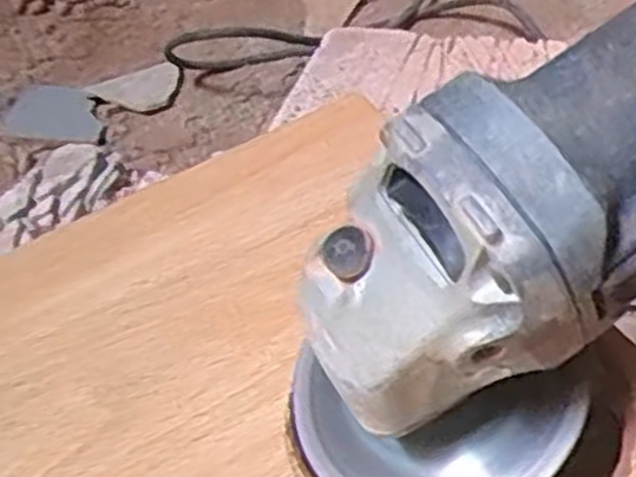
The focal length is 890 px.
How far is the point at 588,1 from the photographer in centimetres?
59.5

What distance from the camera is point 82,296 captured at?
0.353 metres

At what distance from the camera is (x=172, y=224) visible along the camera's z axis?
376 mm

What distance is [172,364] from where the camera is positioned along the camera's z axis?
326mm

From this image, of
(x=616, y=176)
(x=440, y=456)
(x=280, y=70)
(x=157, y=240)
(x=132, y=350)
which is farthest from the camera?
(x=280, y=70)

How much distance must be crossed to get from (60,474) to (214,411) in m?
0.054

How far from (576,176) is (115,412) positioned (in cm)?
18.4

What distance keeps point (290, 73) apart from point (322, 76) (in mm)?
149

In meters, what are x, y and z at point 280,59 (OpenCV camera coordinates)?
(-0.026, -0.123, 0.613)

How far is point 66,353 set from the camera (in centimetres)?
33.4

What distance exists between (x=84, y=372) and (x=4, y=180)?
10.25 inches

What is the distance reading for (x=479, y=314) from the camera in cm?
22.3

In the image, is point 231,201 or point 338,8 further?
point 338,8

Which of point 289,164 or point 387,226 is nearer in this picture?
point 387,226

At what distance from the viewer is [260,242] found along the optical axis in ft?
1.193

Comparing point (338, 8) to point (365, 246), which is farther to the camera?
point (338, 8)

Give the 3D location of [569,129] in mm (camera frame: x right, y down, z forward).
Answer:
(64, -28, 224)

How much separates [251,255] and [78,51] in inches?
14.52

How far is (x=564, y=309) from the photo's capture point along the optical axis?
0.224m

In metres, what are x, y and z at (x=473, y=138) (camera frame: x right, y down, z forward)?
(0.040, -0.025, 0.226)

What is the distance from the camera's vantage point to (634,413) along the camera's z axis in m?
0.292

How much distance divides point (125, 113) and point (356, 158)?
25.4 cm

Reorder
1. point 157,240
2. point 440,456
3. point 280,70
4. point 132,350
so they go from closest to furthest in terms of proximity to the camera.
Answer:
point 440,456, point 132,350, point 157,240, point 280,70
